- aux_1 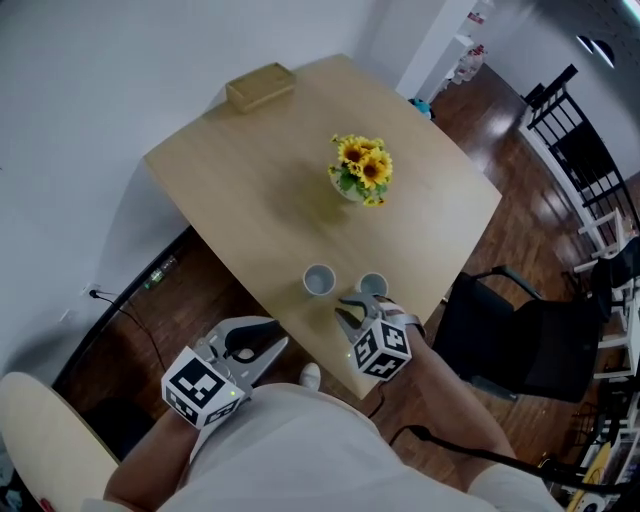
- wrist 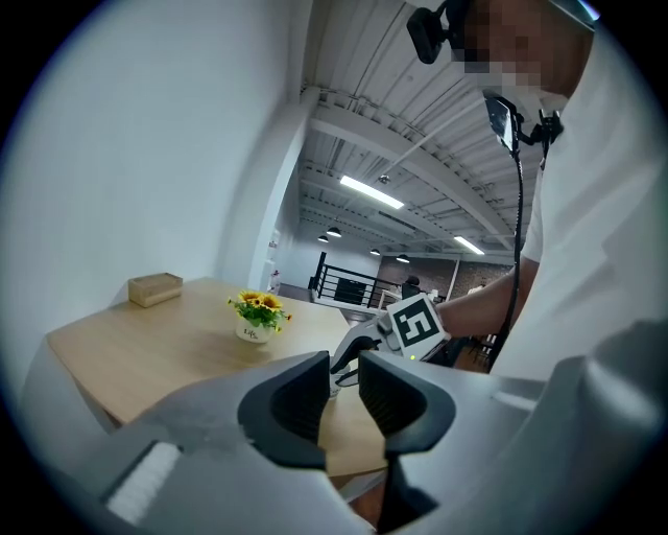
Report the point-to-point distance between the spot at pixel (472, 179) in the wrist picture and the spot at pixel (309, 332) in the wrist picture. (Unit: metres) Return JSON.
{"value_m": 2.77}
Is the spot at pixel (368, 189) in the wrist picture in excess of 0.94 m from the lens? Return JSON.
{"value": true}
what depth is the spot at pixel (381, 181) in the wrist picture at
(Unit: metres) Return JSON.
{"value_m": 1.96}
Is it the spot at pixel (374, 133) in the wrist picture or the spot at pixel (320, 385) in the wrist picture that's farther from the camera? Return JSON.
{"value": "spot at pixel (374, 133) in the wrist picture"}
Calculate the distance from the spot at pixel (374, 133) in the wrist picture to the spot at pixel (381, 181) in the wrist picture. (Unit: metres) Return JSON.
{"value_m": 0.65}
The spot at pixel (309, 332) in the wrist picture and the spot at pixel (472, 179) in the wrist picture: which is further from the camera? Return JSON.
{"value": "spot at pixel (472, 179) in the wrist picture"}
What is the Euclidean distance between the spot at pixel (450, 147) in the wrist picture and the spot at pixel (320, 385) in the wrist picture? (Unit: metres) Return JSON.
{"value_m": 2.46}
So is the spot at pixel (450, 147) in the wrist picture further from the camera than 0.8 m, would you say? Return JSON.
{"value": true}
